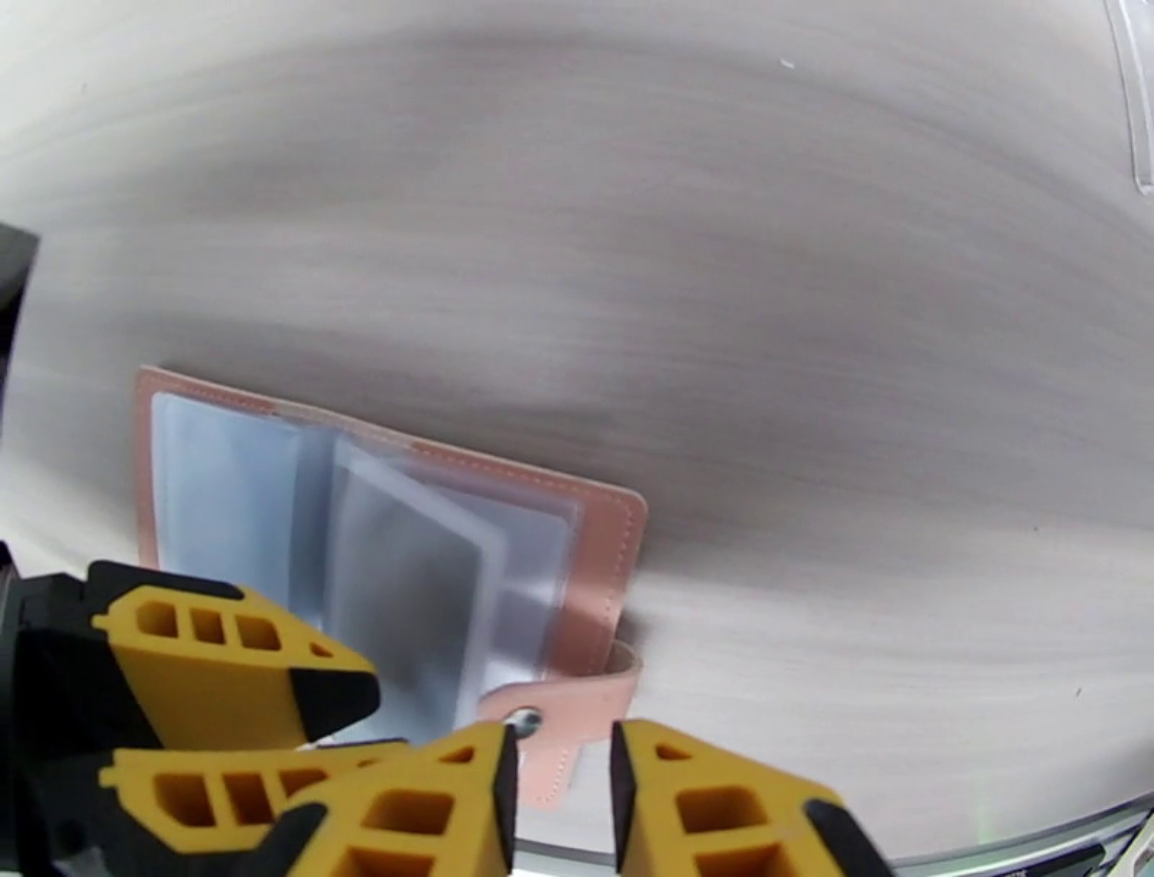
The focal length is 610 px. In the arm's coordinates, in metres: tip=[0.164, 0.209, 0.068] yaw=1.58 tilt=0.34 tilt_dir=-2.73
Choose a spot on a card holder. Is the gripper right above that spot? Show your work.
Card holder: pixel (613, 543)
Going straight down, the gripper lands at: (616, 610)
Offset right in the picture ≈ -0.001 m
Offset up in the picture ≈ 0.017 m
Picture right, in the arm's axes = (cos(yaw), sin(yaw)) = (cos(1.58), sin(1.58)) = (-0.009, 1.000)
Picture up, in the arm's axes = (-sin(yaw), cos(yaw)) = (-1.000, -0.009)
Move = offset right * picture right + offset up * picture up = -0.001 * (-0.009, 1.000) + 0.017 * (-1.000, -0.009) = (-0.017, -0.001) m
Goal = tip + move = (0.164, 0.209) + (-0.017, -0.001) = (0.147, 0.208) m
Distance to move = sqrt((-0.017)^2 + (-0.001)^2) = 0.017 m
Lined up (within 0.02 m)? 0.017 < 0.02, so yes
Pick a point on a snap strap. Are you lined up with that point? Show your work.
Snap strap: pixel (556, 723)
Going straight down, the gripper lands at: (616, 610)
Offset right in the picture ≈ -0.012 m
Offset up in the picture ≈ -0.023 m
Picture right, in the arm's axes = (cos(yaw), sin(yaw)) = (cos(1.58), sin(1.58)) = (-0.009, 1.000)
Picture up, in the arm's axes = (-sin(yaw), cos(yaw)) = (-1.000, -0.009)
Move = offset right * picture right + offset up * picture up = -0.012 * (-0.009, 1.000) + (-0.023) * (-1.000, -0.009) = (0.023, -0.012) m
Goal = tip + move = (0.164, 0.209) + (0.023, -0.012) = (0.187, 0.197) m
Distance to move = sqrt(0.023^2 + (-0.012)^2) = 0.026 m
Lined up (within 0.02 m)? 0.026 >= 0.02, so no
